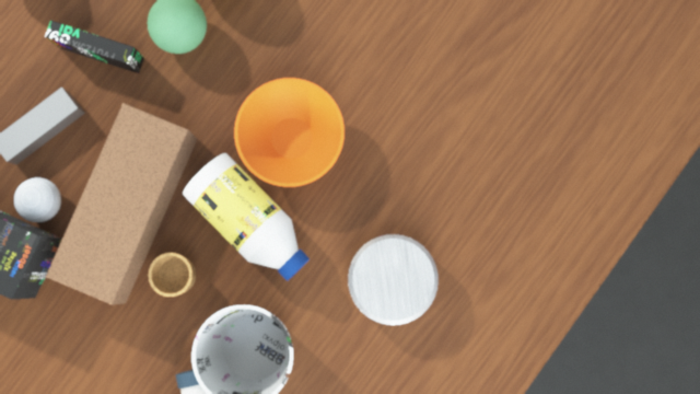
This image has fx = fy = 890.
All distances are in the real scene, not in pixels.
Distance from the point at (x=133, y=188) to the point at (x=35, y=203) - 9.6 centimetres
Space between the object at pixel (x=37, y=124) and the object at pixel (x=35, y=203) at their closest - 2.6 centimetres
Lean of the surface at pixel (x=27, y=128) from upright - 90°
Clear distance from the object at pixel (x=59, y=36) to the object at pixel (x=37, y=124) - 3.9 centimetres
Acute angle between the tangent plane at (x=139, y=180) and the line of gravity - 90°
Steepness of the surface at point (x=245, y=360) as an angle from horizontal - 0°
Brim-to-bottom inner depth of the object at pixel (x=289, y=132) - 3.7 centimetres
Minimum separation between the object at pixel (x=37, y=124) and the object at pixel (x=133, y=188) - 4.7 centimetres
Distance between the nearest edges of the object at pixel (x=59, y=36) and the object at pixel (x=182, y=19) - 1.8 centimetres
